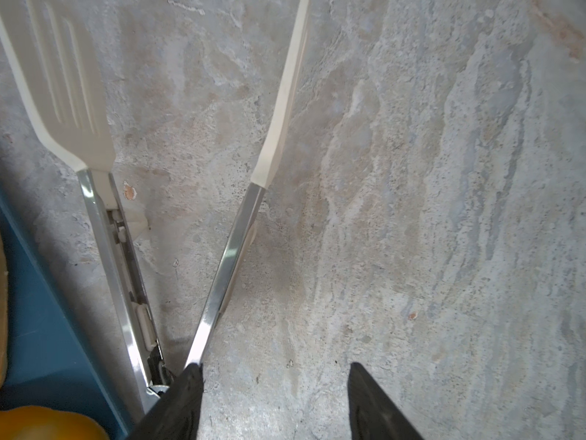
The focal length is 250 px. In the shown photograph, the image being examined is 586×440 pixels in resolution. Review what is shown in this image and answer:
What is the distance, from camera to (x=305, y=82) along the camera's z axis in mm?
178

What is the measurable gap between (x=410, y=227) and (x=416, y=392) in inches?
3.88

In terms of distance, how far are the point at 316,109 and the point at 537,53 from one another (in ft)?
0.52

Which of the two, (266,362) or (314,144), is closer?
(266,362)

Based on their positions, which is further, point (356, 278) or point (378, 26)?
point (378, 26)

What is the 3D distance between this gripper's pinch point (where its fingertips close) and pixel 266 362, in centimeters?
6.8

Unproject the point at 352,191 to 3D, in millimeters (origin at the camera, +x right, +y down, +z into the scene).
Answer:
(39, -17, 172)

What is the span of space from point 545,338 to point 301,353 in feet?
0.52

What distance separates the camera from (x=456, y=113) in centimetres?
18.7

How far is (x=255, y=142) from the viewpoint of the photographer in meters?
0.17

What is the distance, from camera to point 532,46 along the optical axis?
0.20 metres

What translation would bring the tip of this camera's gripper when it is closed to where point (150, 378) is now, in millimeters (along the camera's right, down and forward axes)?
(-68, 25, 34)

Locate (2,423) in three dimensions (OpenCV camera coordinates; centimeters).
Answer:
(-15.6, 10.1, 10.9)

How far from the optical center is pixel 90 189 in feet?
0.38

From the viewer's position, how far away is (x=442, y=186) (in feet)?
0.59

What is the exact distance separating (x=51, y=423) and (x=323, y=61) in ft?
0.86

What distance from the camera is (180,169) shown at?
16.1 centimetres

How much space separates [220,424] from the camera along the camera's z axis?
144mm

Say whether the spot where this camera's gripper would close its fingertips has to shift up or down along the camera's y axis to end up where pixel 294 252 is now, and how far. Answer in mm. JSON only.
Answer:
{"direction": "up", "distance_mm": 36}

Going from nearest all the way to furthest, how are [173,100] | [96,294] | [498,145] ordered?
[96,294], [173,100], [498,145]

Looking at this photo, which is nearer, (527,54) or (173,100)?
(173,100)

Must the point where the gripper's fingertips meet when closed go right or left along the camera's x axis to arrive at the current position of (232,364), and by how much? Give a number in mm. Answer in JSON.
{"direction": "left", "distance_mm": 28}

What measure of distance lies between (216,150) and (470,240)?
0.18m

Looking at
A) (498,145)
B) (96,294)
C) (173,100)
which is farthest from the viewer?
(498,145)

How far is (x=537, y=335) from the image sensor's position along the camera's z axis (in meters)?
0.17

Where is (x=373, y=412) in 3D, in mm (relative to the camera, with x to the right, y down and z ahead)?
(21, 48, 65)

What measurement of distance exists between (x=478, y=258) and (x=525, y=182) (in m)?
0.06
